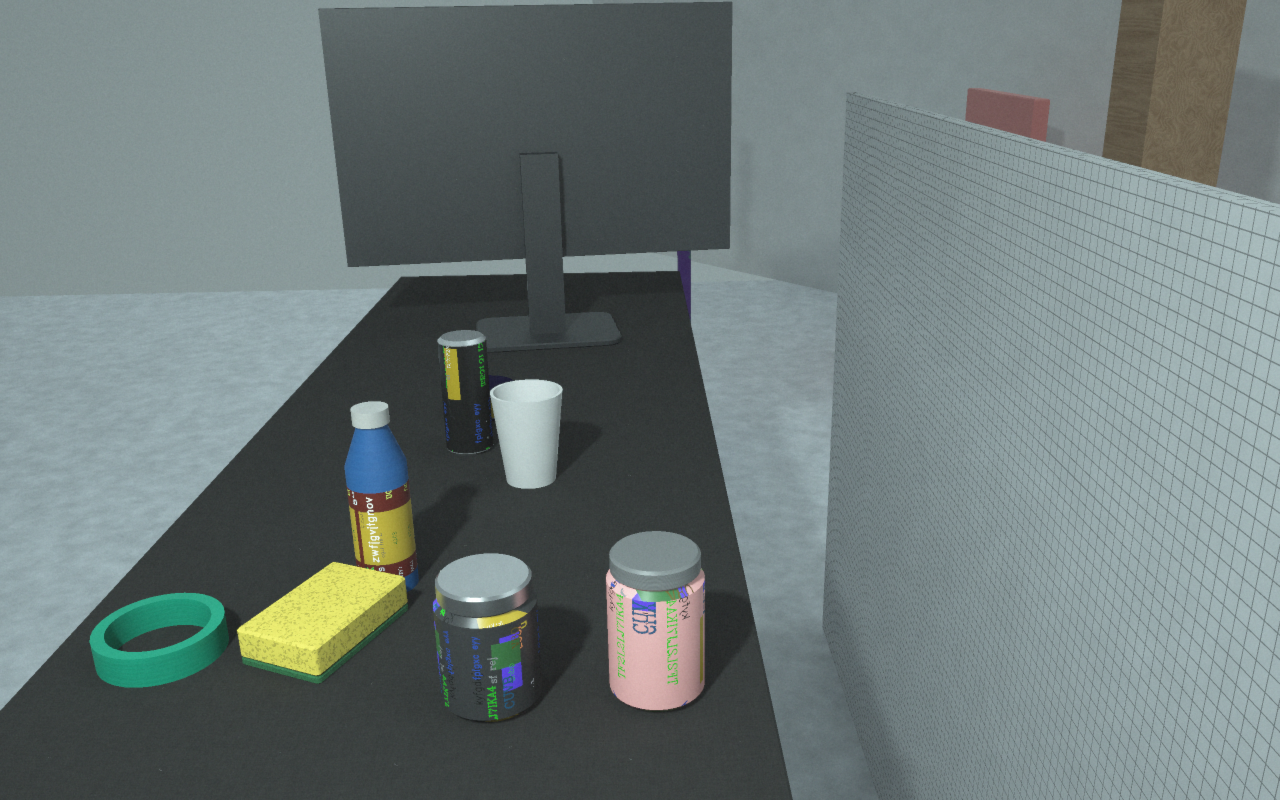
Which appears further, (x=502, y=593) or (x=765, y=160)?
(x=765, y=160)

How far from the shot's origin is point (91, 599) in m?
2.509

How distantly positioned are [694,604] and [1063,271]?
0.528 meters

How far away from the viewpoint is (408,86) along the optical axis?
1479 millimetres

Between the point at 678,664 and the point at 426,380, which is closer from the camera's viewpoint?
the point at 678,664

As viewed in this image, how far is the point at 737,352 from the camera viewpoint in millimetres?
4321

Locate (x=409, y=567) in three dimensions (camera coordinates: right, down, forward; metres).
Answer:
(-0.196, 0.142, 0.882)

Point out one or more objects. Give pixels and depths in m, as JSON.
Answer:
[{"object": "can", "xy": [465, 392], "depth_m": 1.139}, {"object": "sponge", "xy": [323, 622], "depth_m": 0.783}]

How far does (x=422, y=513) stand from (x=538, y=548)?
145 millimetres

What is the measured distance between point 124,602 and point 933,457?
3.303ft

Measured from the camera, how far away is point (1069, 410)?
97.6 cm

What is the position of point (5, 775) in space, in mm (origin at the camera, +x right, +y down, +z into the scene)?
(-411, 243, 673)

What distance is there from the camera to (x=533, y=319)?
159.1 cm

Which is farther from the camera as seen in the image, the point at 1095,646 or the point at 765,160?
the point at 765,160

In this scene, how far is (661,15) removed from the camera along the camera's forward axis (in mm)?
1498

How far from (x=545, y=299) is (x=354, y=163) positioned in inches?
13.31

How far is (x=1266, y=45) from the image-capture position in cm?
353.2

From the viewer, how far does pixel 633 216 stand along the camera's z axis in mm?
1588
